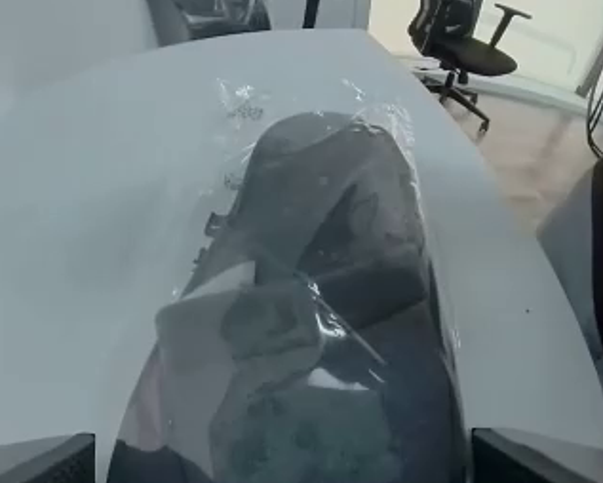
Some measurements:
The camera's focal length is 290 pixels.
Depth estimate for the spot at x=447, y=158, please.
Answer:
0.191 m
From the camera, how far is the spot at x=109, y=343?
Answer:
0.108 m
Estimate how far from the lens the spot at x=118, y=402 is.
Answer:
0.091 m
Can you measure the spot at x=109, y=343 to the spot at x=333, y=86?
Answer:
0.267 m
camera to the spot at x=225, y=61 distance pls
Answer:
0.318 m
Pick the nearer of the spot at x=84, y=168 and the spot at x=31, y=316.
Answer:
the spot at x=31, y=316
